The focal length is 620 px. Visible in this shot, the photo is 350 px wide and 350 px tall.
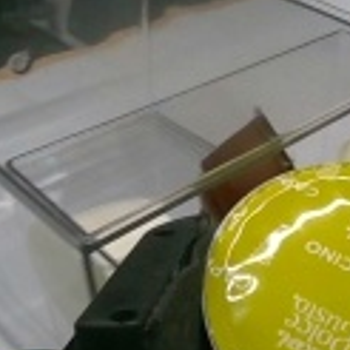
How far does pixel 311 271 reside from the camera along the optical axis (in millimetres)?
93

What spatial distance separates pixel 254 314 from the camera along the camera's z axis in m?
0.09

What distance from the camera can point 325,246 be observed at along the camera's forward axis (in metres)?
0.10

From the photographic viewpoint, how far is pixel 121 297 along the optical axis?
80 mm

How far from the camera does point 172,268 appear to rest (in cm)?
8.6

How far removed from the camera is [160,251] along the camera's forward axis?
3.64 inches
